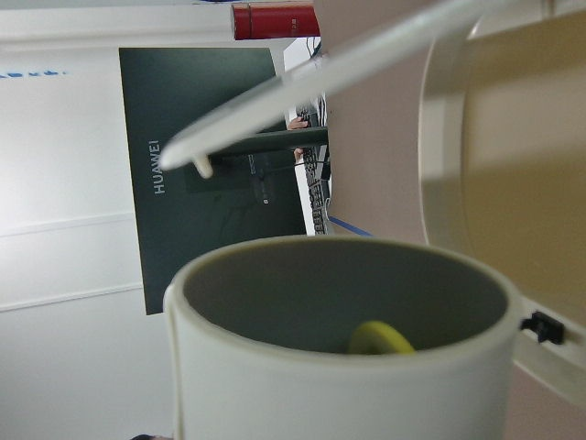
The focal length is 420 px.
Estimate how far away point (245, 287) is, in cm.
13.8
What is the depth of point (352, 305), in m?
0.145
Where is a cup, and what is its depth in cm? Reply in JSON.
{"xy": [265, 312], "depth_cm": 14.1}
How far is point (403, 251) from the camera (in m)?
0.145
